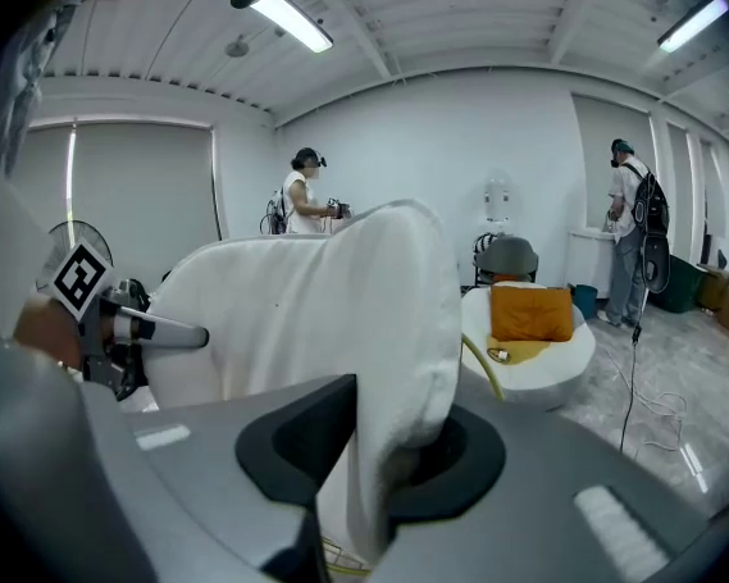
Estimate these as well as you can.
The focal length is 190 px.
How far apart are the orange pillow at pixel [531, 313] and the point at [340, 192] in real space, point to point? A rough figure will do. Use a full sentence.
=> The segment joining the orange pillow at pixel [531, 313] and the point at [340, 192] has a length of 2.5 m.
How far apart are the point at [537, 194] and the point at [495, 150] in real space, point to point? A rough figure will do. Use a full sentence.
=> The segment joining the point at [537, 194] and the point at [495, 150] has a length of 0.7 m.
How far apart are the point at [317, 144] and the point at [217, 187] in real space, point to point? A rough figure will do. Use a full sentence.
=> The segment joining the point at [317, 144] and the point at [217, 187] has a length of 1.5 m.
